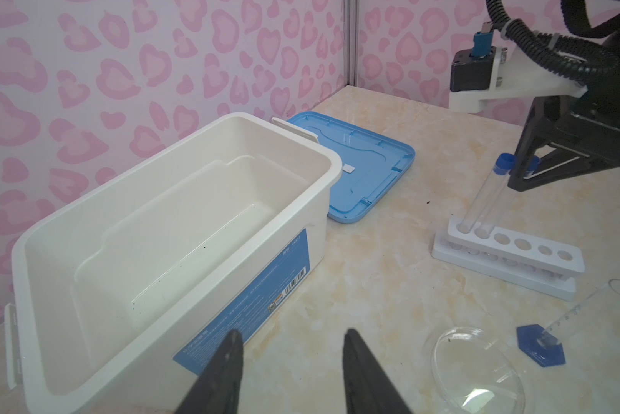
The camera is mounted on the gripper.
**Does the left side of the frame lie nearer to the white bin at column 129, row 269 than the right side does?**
yes

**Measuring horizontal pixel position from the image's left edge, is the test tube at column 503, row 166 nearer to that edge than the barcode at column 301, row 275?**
no

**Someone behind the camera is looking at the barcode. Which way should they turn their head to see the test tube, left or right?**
right

